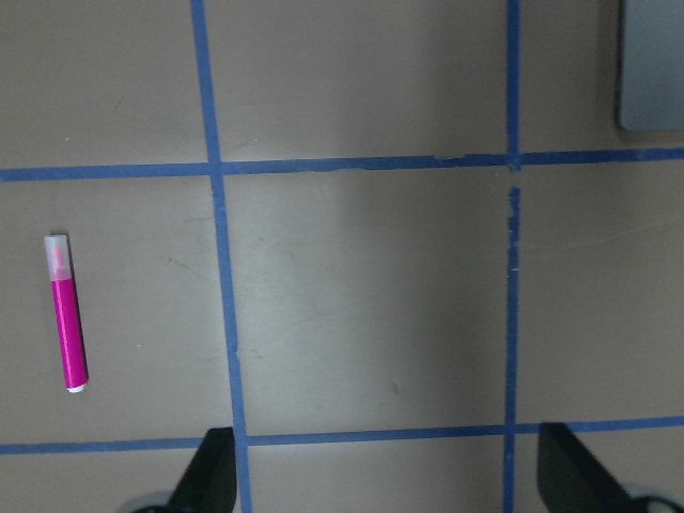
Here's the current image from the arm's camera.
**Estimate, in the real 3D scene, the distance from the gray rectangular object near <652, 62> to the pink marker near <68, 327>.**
50.9 cm

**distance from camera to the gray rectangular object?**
38.0 cm

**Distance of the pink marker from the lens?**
40.8 cm

